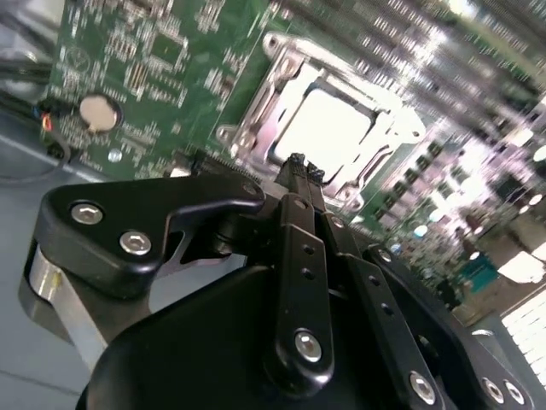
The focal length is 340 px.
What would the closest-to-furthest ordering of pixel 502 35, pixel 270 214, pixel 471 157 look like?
1. pixel 270 214
2. pixel 502 35
3. pixel 471 157

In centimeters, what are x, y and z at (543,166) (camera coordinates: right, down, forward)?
(16.1, -2.2, 19.8)

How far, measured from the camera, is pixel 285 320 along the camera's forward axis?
0.065 meters

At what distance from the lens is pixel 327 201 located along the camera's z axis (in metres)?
0.214

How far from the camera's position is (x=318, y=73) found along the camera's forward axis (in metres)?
0.171

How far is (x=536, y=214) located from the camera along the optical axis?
0.210 metres

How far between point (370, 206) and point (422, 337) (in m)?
0.131

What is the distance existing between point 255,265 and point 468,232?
195 millimetres

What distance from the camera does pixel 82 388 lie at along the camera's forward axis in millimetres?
125

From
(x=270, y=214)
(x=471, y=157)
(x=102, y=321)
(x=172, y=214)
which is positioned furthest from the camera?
(x=471, y=157)

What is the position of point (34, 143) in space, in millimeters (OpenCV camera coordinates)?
(-143, -36, 202)

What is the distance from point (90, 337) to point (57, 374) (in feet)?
0.270

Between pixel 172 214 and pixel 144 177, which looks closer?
pixel 172 214

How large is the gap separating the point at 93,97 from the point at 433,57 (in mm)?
178

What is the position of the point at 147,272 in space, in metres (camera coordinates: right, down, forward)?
(-0.026, 0.014, 0.069)

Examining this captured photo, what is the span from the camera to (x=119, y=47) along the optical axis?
17.2 centimetres

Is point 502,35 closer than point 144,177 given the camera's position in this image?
Yes

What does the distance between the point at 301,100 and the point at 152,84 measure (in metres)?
0.081

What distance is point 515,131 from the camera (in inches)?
6.78

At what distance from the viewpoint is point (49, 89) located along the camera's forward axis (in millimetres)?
185

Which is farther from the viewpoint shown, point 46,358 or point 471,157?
point 471,157

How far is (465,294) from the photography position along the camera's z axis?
246 mm

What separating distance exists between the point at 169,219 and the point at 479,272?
0.235m
